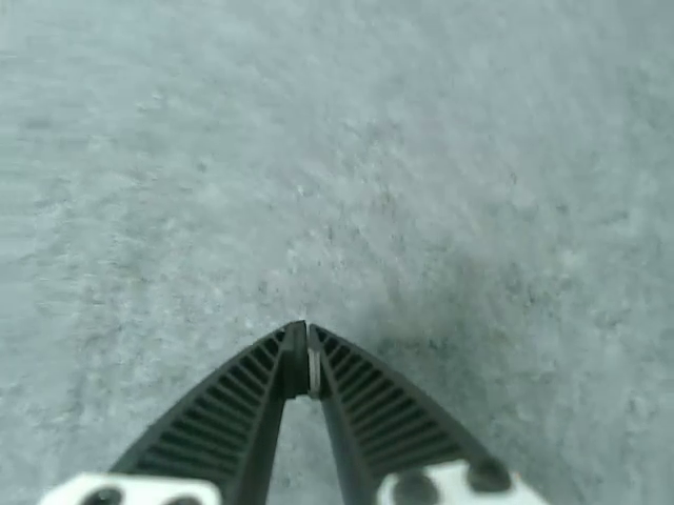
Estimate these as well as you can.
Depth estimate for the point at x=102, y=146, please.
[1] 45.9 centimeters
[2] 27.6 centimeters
[2] 27.6 centimeters
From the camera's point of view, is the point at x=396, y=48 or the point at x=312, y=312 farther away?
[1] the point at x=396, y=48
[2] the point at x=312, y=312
[1] the point at x=396, y=48
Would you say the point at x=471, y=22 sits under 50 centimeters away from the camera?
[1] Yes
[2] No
[1] Yes
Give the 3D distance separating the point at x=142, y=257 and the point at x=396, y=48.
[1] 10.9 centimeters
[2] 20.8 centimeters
[2] 20.8 centimeters
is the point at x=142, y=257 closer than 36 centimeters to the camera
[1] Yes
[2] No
[1] Yes
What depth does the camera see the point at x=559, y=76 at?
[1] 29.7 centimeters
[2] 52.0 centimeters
[1] 29.7 centimeters
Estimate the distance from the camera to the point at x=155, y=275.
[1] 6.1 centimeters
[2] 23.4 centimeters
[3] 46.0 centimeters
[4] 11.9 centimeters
[2] 23.4 centimeters
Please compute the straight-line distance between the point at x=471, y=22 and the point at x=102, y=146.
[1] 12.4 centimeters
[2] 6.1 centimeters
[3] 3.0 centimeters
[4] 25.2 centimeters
[4] 25.2 centimeters
